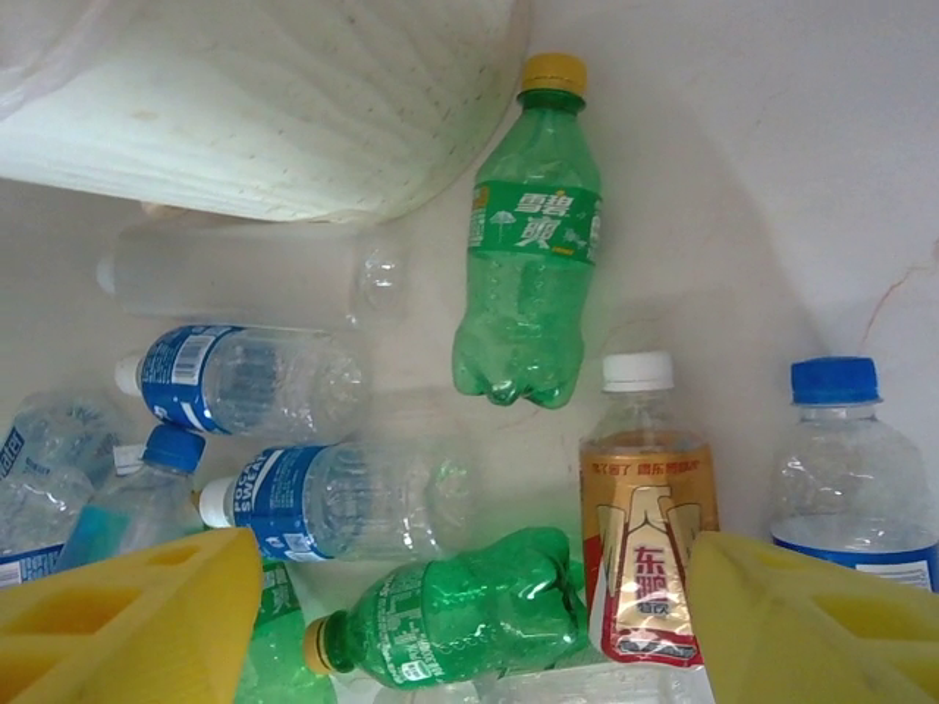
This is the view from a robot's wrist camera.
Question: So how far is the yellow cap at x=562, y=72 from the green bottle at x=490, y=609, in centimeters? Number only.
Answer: 24.9

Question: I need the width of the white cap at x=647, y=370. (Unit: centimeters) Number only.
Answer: 1.6

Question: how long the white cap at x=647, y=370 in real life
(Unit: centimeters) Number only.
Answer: 3.0

